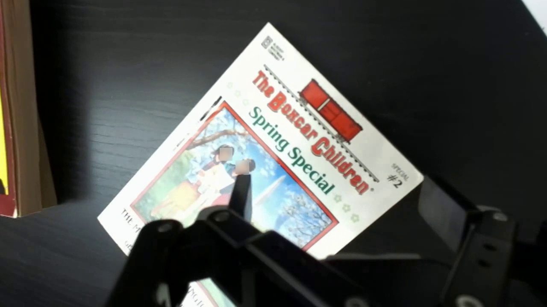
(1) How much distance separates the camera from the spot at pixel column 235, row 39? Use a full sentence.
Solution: Relative to the camera, the spot at pixel column 235, row 39 sits at a depth of 210 millimetres.
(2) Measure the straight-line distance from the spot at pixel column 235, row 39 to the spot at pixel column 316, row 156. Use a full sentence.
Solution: A straight line from the spot at pixel column 235, row 39 to the spot at pixel column 316, row 156 would be 96 millimetres long.
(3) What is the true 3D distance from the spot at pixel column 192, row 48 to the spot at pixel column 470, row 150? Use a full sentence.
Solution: The distance from the spot at pixel column 192, row 48 to the spot at pixel column 470, row 150 is 191 millimetres.
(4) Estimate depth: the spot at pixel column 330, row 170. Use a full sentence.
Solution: The z-distance from the camera to the spot at pixel column 330, row 170 is 195 millimetres.
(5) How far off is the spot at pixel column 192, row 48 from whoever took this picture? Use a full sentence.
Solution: The spot at pixel column 192, row 48 has a depth from the camera of 218 millimetres.
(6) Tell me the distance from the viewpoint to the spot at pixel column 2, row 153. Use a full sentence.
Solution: The spot at pixel column 2, row 153 appears at a camera distance of 220 millimetres.
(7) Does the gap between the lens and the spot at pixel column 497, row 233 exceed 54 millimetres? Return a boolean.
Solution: True
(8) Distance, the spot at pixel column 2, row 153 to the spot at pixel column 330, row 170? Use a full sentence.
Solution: The actual distance between the spot at pixel column 2, row 153 and the spot at pixel column 330, row 170 is close to 228 millimetres.
